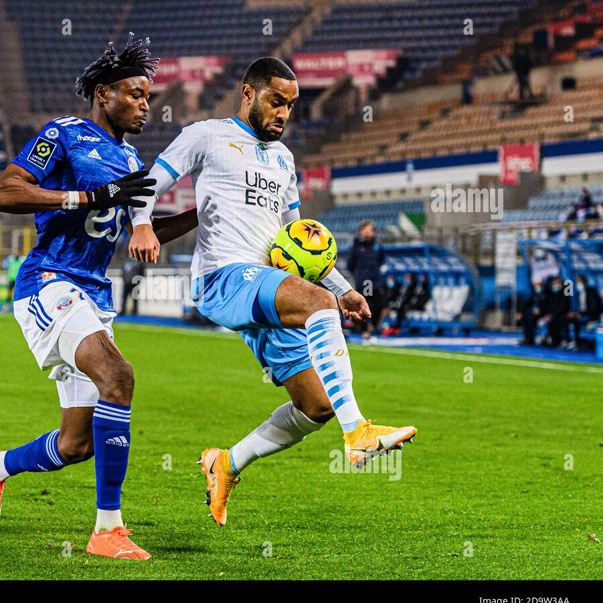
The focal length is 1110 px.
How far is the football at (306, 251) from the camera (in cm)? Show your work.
Endpoints: (274, 236), (336, 261)
Physical span ≈ 30.7 cm
Span in pixels = √((336 − 274)² + (261 − 236)²) = 67 px
Distance = focal length × physical span ÷ span in pixels = 1110 × 30.7 ÷ 67 = 508.6 cm
